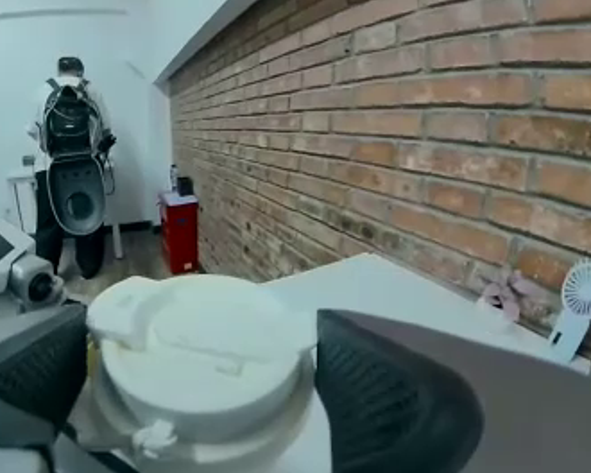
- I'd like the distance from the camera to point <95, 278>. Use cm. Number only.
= 153.8
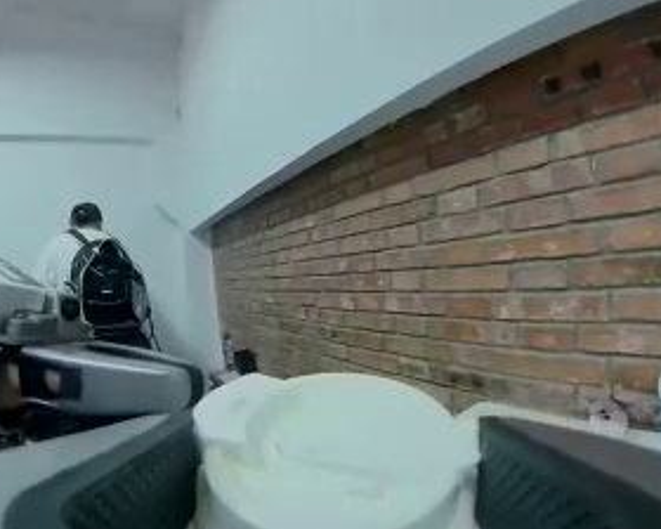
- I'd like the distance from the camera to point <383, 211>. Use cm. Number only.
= 96.0
